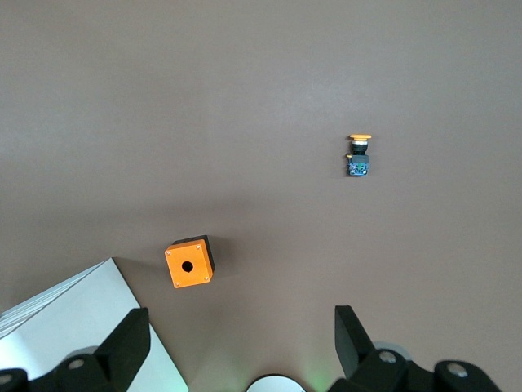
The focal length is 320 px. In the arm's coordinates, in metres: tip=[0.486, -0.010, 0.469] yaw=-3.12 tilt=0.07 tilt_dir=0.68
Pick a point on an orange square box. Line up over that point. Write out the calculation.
Orange square box: at (189, 256)
Spot straight below the gripper: (267, 190)
Offset right in the picture ≈ -0.146 m
Offset up in the picture ≈ -0.117 m
Picture right, in the arm's axes = (cos(yaw), sin(yaw)) = (cos(-3.12), sin(-3.12)) = (-1.000, -0.022)
Picture up, in the arm's axes = (-sin(yaw), cos(yaw)) = (0.022, -1.000)
Move = offset right * picture right + offset up * picture up = -0.146 * (-1.000, -0.022) + (-0.117) * (0.022, -1.000) = (0.143, 0.120) m
New position = tip + move = (0.486, -0.010) + (0.143, 0.120) = (0.629, 0.110) m
Distance to move = sqrt(0.143^2 + 0.120^2) = 0.187 m
Lined up before moving (within 0.02 m)? 0.187 >= 0.02, so no
